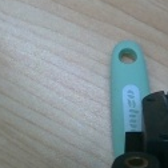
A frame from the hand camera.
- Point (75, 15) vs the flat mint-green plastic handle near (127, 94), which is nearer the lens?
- The flat mint-green plastic handle near (127, 94).
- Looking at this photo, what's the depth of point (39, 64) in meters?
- Roughly 0.137 metres.
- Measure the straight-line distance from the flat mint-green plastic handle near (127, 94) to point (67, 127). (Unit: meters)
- Roughly 0.032 metres.
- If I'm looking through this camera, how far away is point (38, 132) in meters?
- Roughly 0.127 metres.
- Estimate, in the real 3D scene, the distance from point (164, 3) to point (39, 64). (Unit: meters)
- Roughly 0.067 metres.
